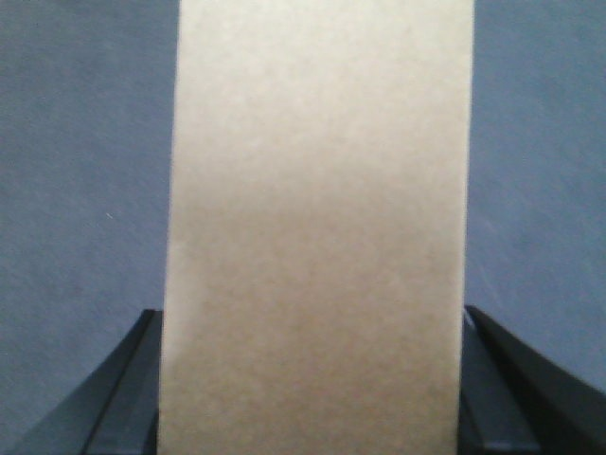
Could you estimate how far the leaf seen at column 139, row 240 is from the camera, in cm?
I can't find the leaf in this picture.
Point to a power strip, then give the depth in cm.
I'd need a view that shows the power strip, and this one doesn't.
